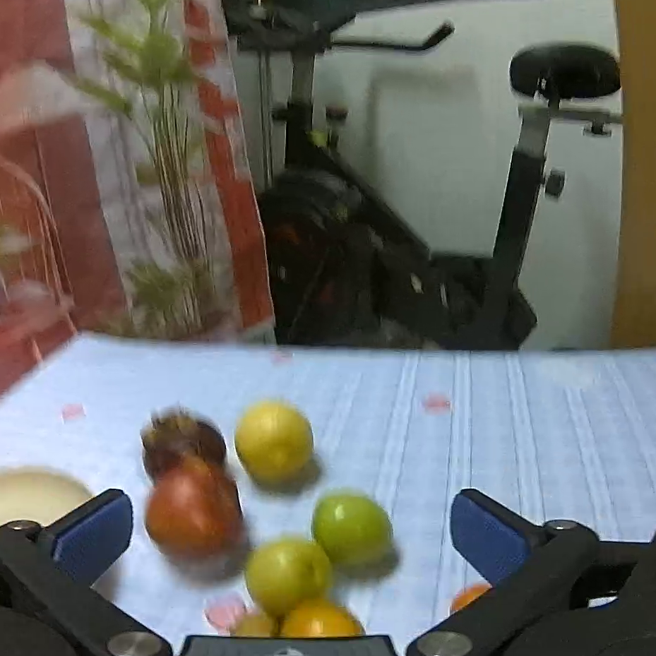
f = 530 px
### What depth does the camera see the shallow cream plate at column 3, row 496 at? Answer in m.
About 0.383 m from the camera.

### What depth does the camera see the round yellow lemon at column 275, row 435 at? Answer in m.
About 0.360 m from the camera.

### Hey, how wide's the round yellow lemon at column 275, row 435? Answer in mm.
57 mm or so.

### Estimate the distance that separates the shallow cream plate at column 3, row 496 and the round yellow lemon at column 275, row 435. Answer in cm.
approx 23.1 cm

